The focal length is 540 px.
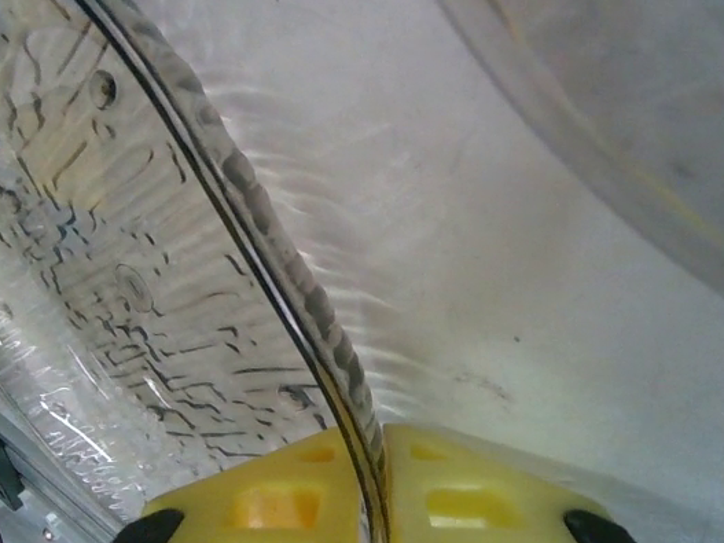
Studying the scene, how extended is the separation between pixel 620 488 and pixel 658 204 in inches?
1.67

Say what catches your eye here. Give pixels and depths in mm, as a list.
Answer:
- smoky plate (645, 94): 49 mm

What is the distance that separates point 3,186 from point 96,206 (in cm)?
4.2

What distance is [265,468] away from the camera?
0.07 m

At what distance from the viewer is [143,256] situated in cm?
11.4

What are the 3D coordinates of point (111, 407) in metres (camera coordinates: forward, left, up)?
(0.171, 0.079, -0.043)

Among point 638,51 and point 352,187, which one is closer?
point 638,51

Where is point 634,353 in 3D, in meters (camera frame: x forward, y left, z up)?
(0.063, -0.032, -0.010)

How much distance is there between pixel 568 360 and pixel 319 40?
0.05 m

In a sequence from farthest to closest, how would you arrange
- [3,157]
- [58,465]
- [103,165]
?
[58,465]
[3,157]
[103,165]

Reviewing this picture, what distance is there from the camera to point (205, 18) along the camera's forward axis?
7.4cm

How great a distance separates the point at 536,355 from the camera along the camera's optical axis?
7.1 centimetres

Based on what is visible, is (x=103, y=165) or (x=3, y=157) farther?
(x=3, y=157)

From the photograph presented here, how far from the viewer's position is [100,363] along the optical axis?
0.16 meters

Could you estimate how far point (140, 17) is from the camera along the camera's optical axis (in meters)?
0.08

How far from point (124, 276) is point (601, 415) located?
10.3 centimetres

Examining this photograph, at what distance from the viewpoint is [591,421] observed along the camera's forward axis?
7.1 centimetres

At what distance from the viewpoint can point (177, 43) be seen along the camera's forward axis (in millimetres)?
79
